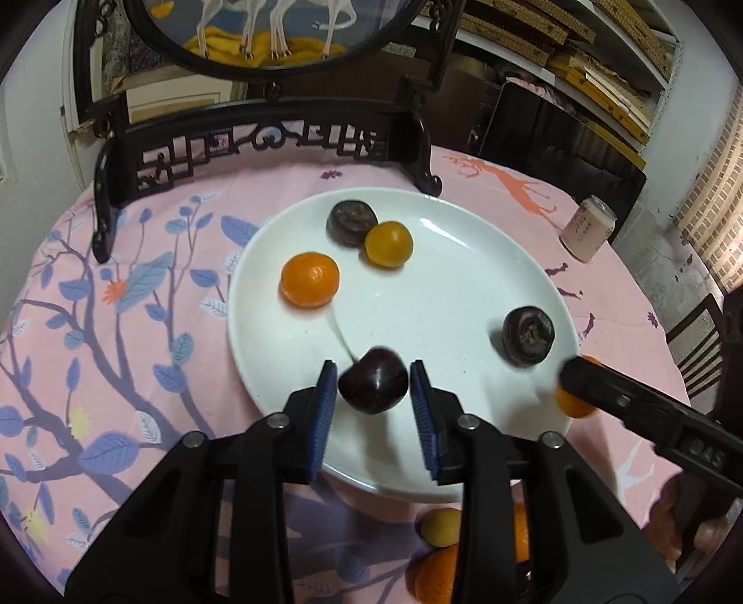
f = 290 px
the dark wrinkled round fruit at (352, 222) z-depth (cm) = 22
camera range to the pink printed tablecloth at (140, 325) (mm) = 151
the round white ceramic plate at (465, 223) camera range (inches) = 10
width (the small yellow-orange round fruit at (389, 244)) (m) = 0.04
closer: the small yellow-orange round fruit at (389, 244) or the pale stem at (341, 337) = pale stem
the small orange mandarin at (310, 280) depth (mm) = 166
